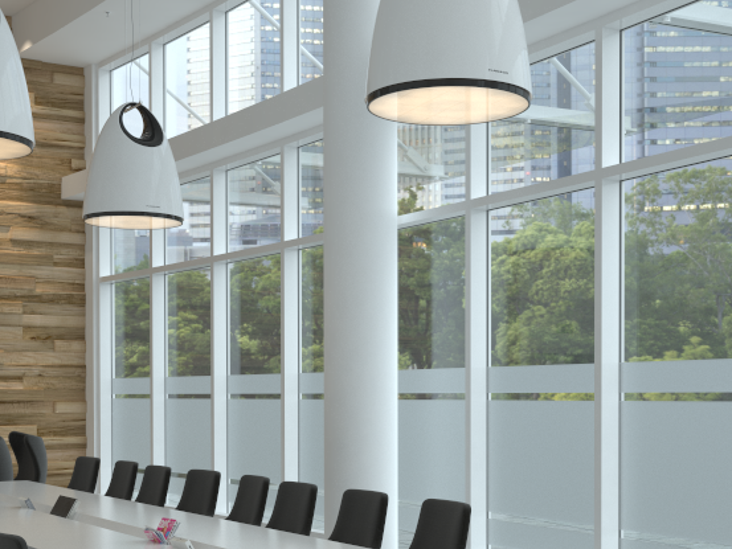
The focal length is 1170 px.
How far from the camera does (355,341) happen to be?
1017 cm

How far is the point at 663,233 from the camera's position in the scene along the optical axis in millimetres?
8256

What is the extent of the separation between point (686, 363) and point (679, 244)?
0.82 meters

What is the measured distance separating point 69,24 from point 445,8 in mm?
9997

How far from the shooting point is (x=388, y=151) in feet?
34.3

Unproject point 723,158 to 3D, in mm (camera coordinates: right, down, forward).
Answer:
(2340, -752, 7835)

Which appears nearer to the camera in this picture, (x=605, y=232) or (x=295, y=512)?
(x=295, y=512)

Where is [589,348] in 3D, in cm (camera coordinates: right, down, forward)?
(168, 56, 883)

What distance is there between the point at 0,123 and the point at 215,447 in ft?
23.7

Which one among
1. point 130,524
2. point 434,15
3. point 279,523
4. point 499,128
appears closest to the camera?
point 434,15

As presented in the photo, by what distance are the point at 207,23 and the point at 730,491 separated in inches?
369

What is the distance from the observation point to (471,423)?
9771mm

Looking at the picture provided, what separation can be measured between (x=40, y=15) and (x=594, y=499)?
10552 millimetres

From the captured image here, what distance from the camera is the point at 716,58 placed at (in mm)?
7951

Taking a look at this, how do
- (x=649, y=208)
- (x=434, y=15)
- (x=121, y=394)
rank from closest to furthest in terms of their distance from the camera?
(x=434, y=15), (x=649, y=208), (x=121, y=394)

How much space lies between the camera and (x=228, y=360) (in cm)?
1381

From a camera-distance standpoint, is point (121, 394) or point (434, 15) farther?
point (121, 394)

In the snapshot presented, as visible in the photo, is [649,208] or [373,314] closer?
[649,208]

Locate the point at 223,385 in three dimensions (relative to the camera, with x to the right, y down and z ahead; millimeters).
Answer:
(-1686, 1311, 13789)

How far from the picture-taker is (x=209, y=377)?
1414cm

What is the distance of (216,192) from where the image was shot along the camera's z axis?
13968 mm

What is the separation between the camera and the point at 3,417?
15781mm

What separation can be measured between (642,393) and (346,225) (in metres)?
3.17
